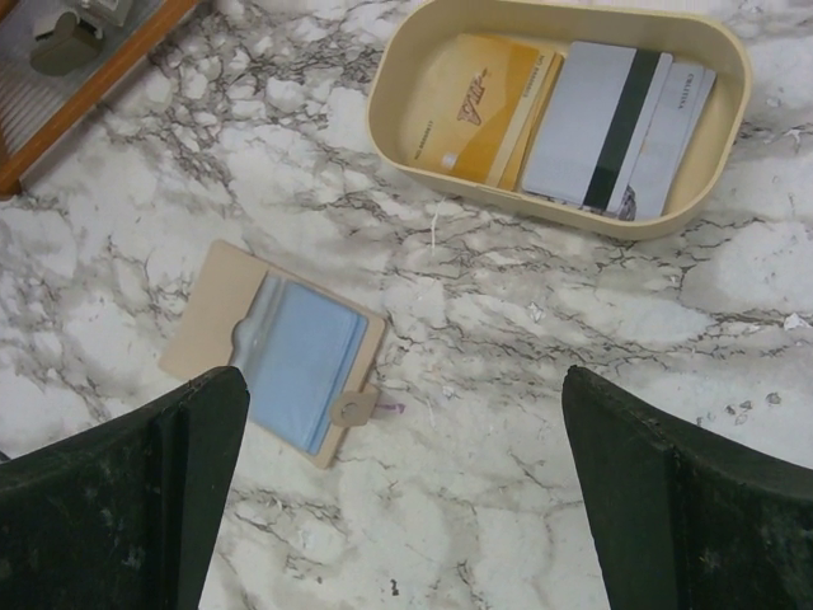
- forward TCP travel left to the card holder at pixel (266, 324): 6.2 inches
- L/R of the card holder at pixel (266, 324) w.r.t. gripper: left
